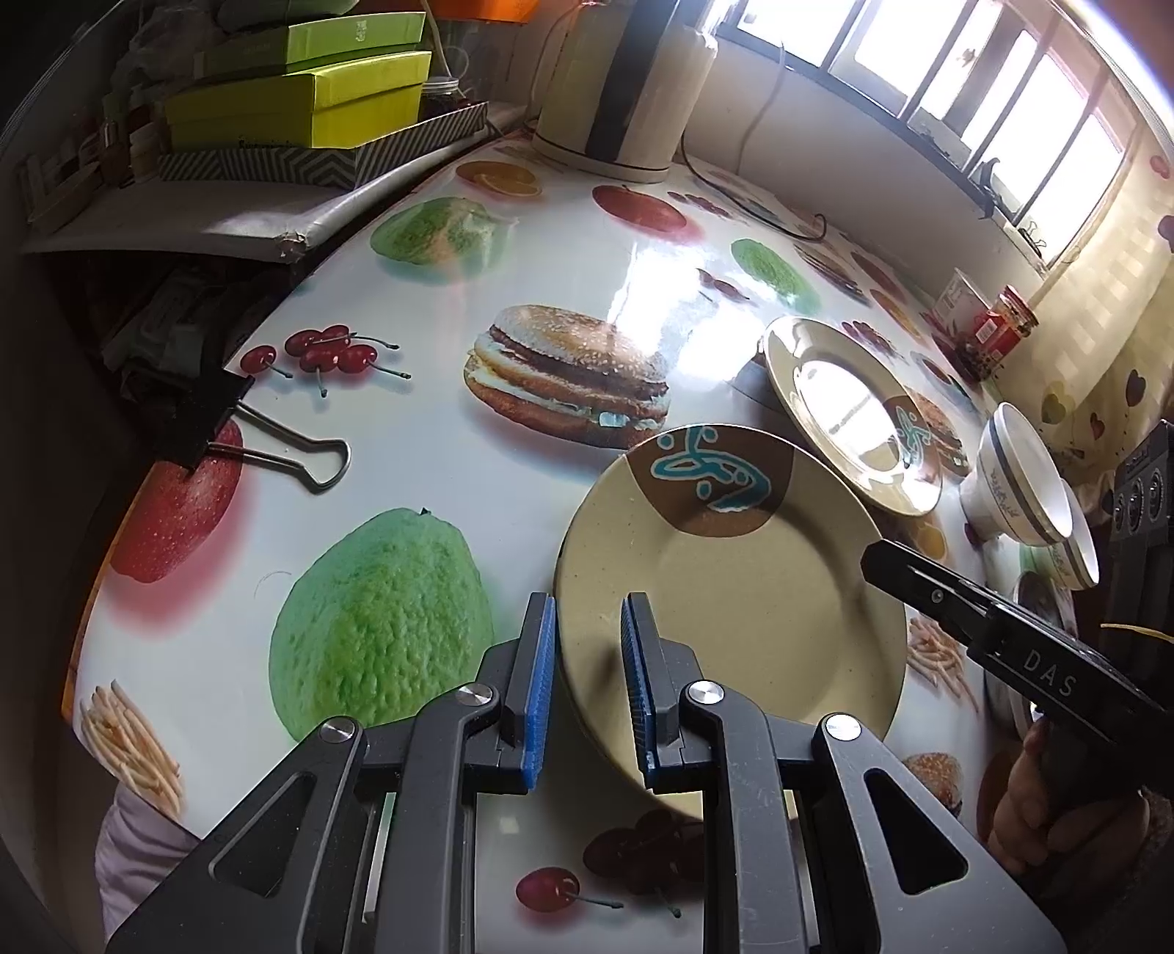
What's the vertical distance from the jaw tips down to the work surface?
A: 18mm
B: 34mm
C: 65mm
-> A
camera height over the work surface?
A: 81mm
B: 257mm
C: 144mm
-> C
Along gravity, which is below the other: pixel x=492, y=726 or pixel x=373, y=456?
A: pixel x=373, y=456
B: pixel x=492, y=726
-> A
